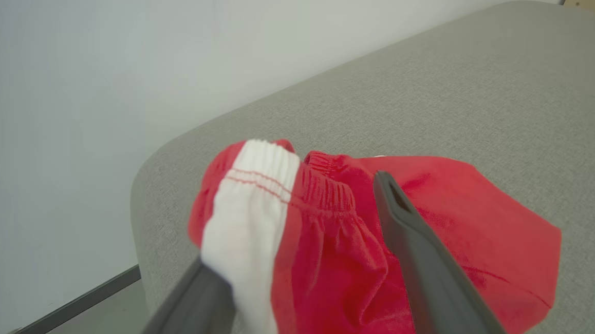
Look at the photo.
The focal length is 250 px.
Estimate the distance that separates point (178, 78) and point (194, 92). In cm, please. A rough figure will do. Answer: 3 cm.
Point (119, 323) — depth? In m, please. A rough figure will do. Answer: 0.47 m.
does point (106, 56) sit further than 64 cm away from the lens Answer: No.
